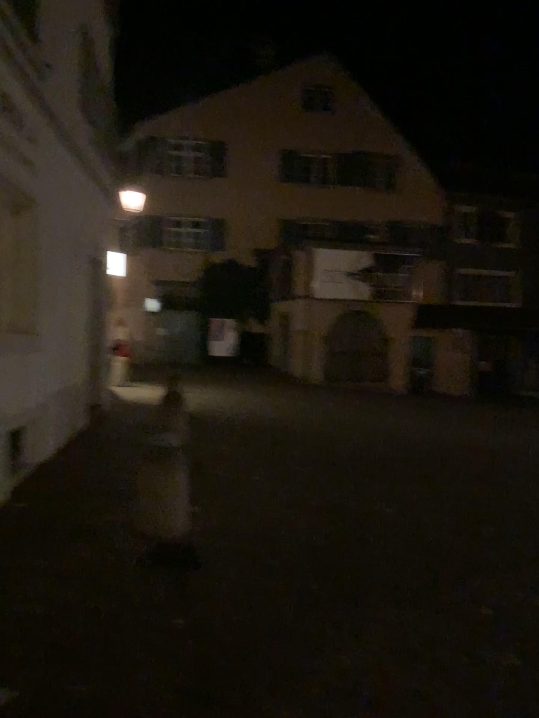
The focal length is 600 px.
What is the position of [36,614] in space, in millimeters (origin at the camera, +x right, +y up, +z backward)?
(-1189, -1351, -3066)

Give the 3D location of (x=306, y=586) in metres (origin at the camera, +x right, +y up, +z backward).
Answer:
(0.23, -1.46, -3.70)

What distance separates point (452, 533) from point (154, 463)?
2.45 meters

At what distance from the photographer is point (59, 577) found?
3.51 meters

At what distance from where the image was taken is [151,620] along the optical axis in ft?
10.2

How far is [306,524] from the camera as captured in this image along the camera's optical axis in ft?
15.6

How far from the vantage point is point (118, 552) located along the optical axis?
3.94 metres

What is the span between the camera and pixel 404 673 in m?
2.87

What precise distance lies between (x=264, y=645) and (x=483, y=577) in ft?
6.00

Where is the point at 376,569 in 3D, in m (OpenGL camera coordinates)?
(0.73, -1.48, -4.05)

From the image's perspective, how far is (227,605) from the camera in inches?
132

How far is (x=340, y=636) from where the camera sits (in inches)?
124

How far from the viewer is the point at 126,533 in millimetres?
4305

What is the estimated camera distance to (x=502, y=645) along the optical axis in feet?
10.5
